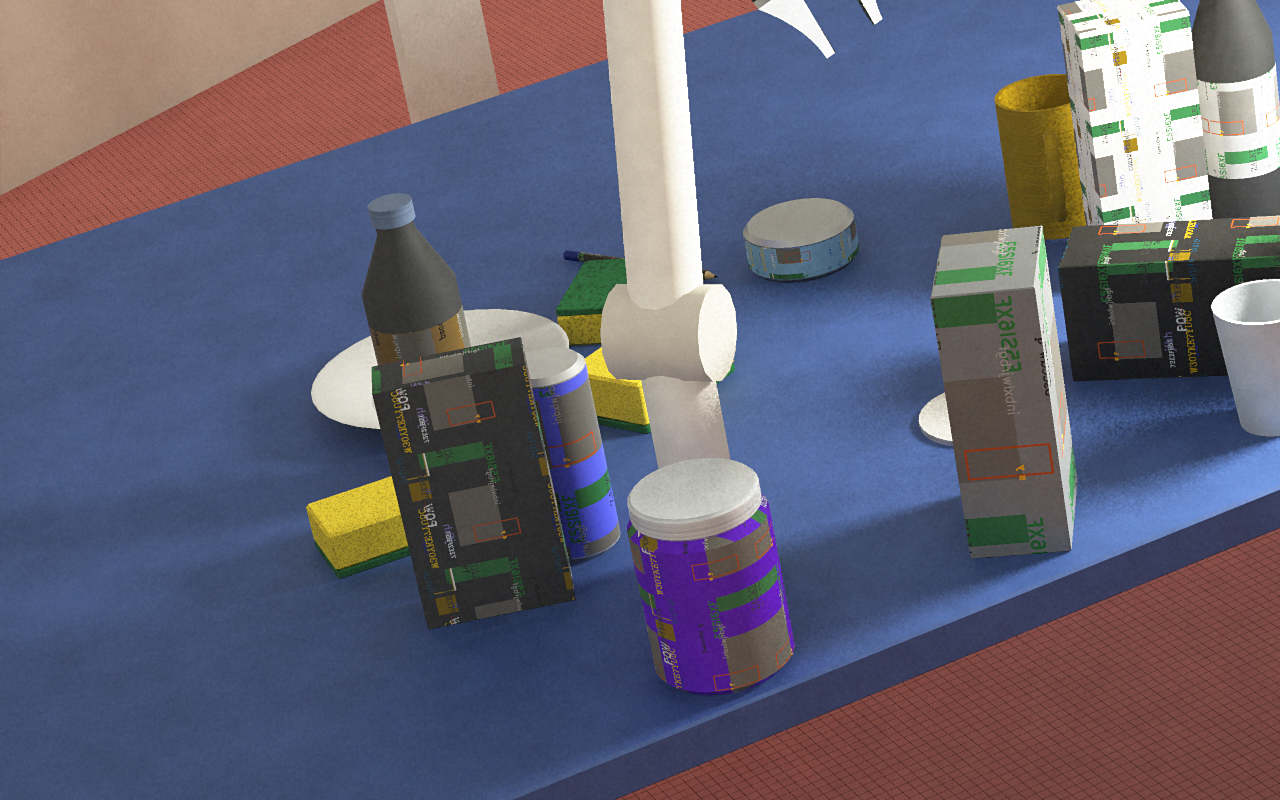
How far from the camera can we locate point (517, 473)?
2.082 metres

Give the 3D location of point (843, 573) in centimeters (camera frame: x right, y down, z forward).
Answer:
(12.8, 10.9, 209.3)

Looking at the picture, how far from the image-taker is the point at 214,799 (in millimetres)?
1984

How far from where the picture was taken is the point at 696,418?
204.7 centimetres

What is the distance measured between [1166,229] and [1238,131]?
0.621 feet

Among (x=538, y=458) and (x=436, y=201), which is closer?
(x=538, y=458)

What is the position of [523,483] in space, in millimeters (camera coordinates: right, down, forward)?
(-73, 52, 2085)

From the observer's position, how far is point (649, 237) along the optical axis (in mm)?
2009

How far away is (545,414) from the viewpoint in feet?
6.952

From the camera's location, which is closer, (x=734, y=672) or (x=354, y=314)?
(x=734, y=672)

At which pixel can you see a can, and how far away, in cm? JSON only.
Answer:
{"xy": [574, 451], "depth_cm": 213.3}

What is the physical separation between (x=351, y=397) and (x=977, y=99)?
0.643 m

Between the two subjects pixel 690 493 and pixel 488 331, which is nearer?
pixel 690 493

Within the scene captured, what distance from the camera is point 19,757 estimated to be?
207.0 cm

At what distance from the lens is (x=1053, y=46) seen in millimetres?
2850

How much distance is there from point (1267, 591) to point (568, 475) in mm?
1529

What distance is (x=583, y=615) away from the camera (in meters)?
2.104

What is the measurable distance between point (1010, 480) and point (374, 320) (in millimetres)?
466
